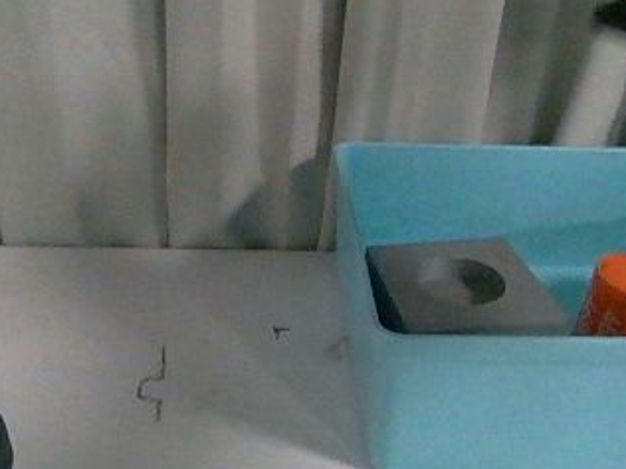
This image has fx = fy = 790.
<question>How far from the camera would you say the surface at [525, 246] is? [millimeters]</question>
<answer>It's roughly 637 mm from the lens.</answer>
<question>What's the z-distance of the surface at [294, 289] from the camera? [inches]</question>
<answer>That's 23.6 in.</answer>
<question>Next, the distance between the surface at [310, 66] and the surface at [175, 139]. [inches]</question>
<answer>Approximately 4.4 in.</answer>
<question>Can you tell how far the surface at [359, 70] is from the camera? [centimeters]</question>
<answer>55.4 cm from the camera.</answer>
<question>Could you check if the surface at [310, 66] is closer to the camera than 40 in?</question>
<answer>yep</answer>
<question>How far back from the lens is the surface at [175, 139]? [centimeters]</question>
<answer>Around 58.1 cm.</answer>
